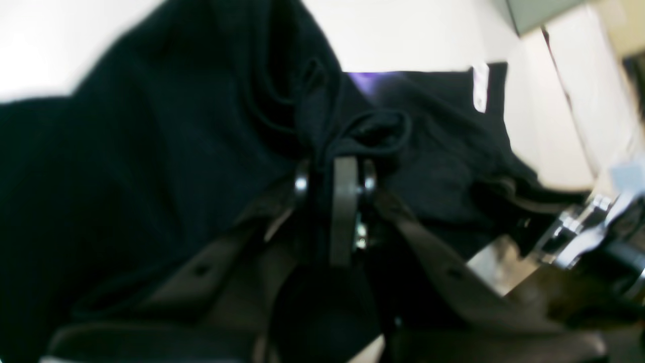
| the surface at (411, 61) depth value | 0.286 m |
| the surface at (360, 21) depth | 0.261 m |
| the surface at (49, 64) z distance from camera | 0.143 m |
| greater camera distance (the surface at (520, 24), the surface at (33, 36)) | The surface at (520, 24) |
